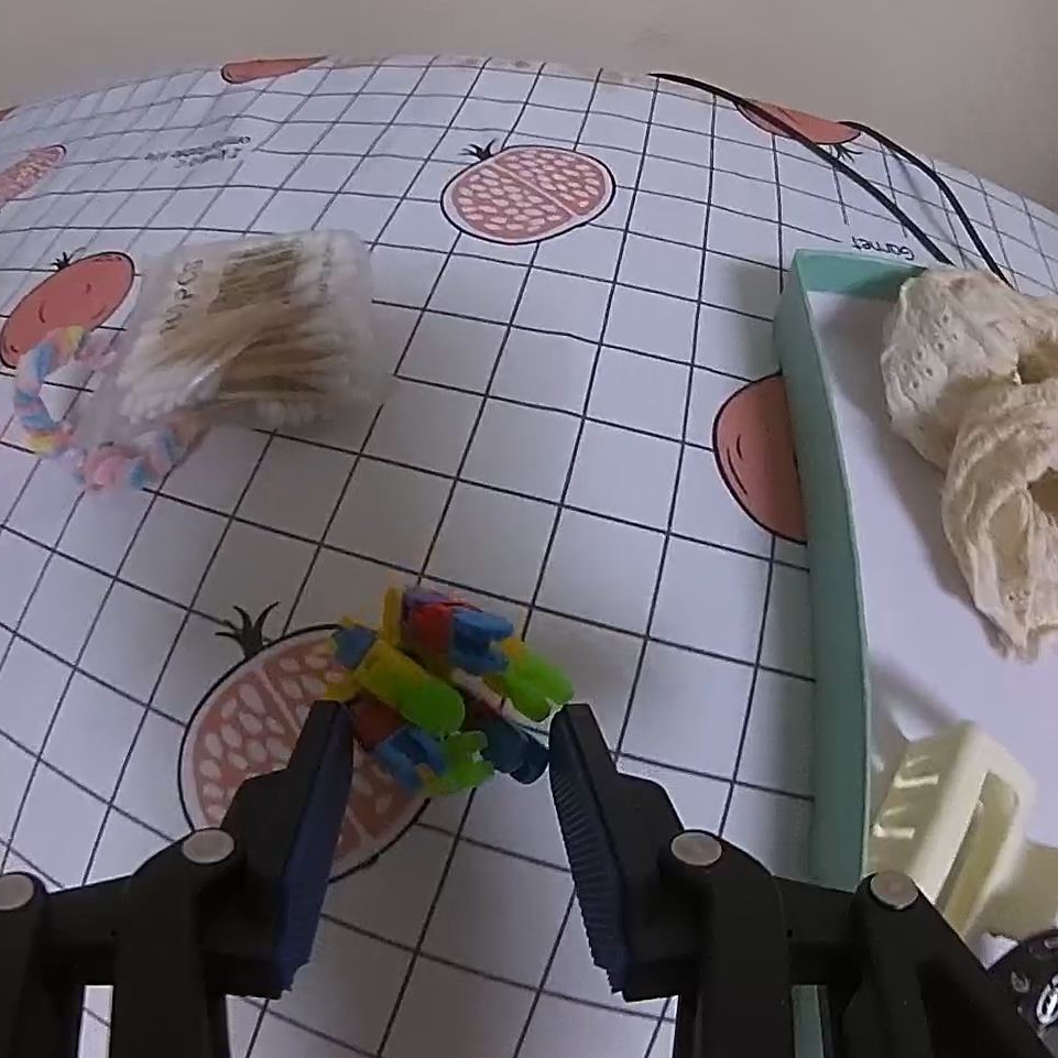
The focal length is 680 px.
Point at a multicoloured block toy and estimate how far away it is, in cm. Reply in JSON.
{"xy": [445, 718], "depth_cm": 11.1}
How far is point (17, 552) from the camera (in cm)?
19.0
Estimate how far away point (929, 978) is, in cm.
4.7
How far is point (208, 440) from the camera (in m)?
0.20
